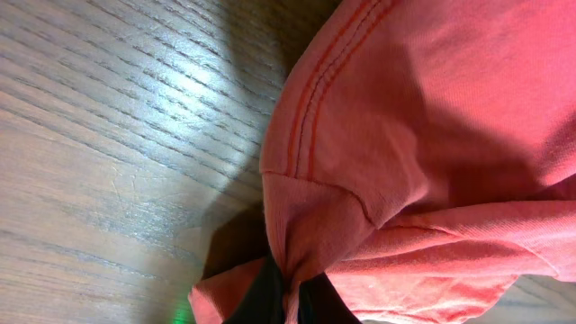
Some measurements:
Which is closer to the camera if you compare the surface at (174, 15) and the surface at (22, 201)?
The surface at (174, 15).
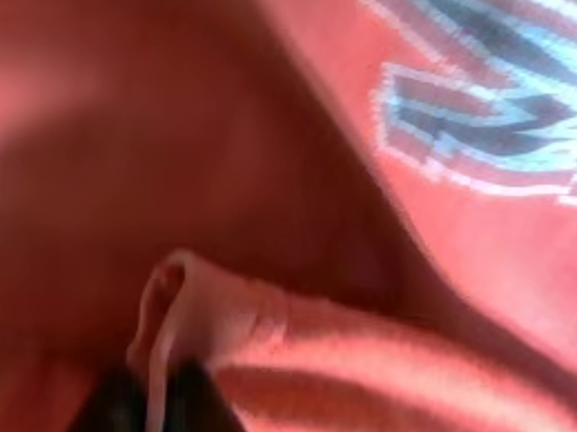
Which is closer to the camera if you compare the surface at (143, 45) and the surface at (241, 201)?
The surface at (143, 45).
